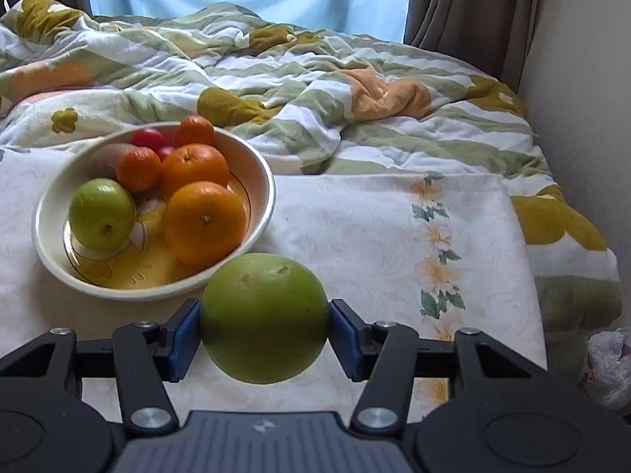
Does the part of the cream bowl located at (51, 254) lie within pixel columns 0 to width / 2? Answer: yes
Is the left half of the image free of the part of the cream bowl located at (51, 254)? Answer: no
